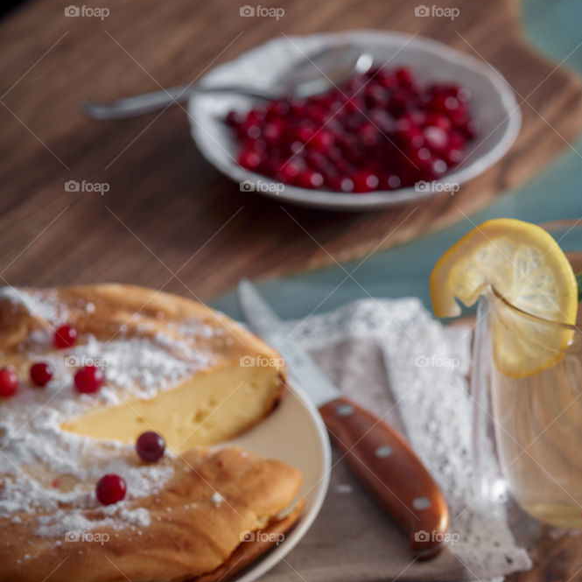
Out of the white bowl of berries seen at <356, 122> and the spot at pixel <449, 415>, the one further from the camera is the white bowl of berries seen at <356, 122>.
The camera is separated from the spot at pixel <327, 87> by 904 millimetres.
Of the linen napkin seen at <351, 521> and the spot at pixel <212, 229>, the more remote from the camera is the spot at pixel <212, 229>.
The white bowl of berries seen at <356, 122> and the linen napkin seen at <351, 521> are 274 millimetres apart.
